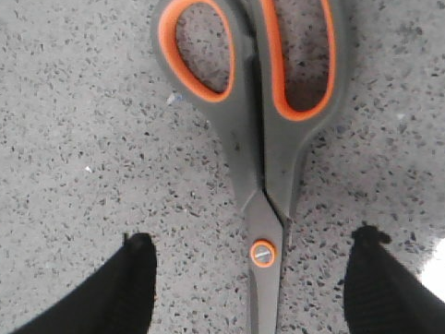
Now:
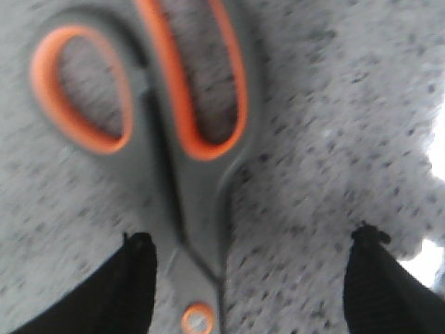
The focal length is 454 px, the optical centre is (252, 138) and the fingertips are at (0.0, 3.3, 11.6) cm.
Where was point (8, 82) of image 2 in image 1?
[133, 33]
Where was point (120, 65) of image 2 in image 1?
[230, 31]
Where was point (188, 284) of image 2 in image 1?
[259, 223]
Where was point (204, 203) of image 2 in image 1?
[284, 158]
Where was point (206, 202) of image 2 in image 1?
[285, 157]
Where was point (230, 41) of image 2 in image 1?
[328, 24]
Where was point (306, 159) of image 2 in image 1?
[378, 135]
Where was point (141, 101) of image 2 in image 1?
[244, 65]
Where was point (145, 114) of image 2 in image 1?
[246, 76]
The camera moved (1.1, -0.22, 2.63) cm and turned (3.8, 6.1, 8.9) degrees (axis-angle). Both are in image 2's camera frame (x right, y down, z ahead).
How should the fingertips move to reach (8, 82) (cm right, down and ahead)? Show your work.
Same point in image 1: (133, 33)
Lens distortion: small
Without the rotation = (133, 33) rotated by (-3.8, -6.1, -8.9) degrees = (69, 85)
Disparity in x = 69 - 8 = 61 px
Pixels from centre = 69 - 252 = -183 px
Depth = (focal length · move right - pixels from centre · move ahead) / disparity = (454 · 1.1 - (-183) · 2.63) / 61 = (499.4 - (-481.29)) / 61 = 980.69 / 61 = 16.1 cm
Right of the camera = (x - centre x) · depth / focal length = (8 - 252) · 16.1 / 454 = -8.7 cm
Down from the camera = (y - centre y) · depth / focal length = (82 - 138) · 16.1 / 454 = -2.0 cm
Offset = (right, down, depth) - fingertips = (-8.7, -2.0, 16.1) - (0.0, 3.3, 11.6) = (-8.7, -5.3, 4.5) cm
Would the fingertips close on that exact spot? no
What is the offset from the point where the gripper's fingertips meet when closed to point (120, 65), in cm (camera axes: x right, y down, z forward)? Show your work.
Same point in image 1: (230, 31)
Lens distortion: small
Without the rotation = (230, 31) rotated by (-3.8, -6.1, -8.9) degrees = (168, 70)
Disparity in x = 168 - 120 = 48 px
Pixels from centre = 168 - 252 = -84 px
Depth = (focal length · move right - pixels from centre · move ahead) / disparity = (454 · 1.1 - (-84) · 2.63) / 48 = (499.4 - (-220.92)) / 48 = 720.32 / 48 = 15.0 cm
Right of the camera = (x - centre x) · depth / focal length = (120 - 252) · 15.0 / 454 = -4.4 cm
Down from the camera = (y - centre y) · depth / focal length = (65 - 138) · 15.0 / 454 = -2.4 cm
Offset = (right, down, depth) - fingertips = (-4.4, -2.4, 15.0) - (0.0, 3.3, 11.6) = (-4.4, -5.7, 3.4) cm
Would the fingertips close on that exact spot? no
